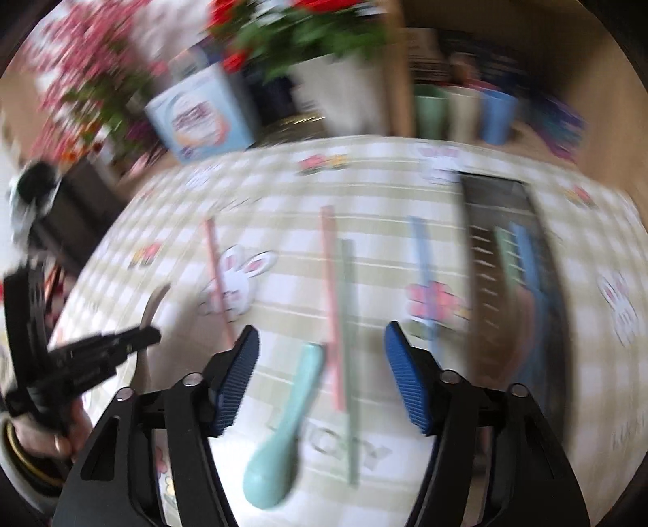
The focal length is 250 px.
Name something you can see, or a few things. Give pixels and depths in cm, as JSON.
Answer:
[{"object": "steel tray", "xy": [482, 284], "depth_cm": 19.3}, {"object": "mint spoon", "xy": [284, 422], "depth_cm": 16.7}, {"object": "pink chopstick", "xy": [332, 308], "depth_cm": 21.6}]

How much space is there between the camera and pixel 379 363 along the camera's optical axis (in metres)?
0.18

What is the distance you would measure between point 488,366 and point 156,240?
479 mm

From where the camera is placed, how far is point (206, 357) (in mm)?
214

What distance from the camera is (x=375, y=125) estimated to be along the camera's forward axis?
37.3cm

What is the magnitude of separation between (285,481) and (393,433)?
0.09 meters

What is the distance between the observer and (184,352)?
0.22 metres

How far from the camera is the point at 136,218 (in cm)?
44.7

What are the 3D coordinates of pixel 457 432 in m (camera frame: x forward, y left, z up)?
(0.049, -0.037, -0.044)

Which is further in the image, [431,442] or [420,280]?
[420,280]

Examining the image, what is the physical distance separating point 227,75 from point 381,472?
0.68 meters

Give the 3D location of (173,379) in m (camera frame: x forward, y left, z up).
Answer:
(0.207, 0.150, -0.113)

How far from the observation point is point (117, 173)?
2.884ft

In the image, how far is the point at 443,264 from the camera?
0.21 m

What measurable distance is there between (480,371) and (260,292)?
0.21 m

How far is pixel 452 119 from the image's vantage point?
1.100ft

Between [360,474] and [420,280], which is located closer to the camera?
[360,474]
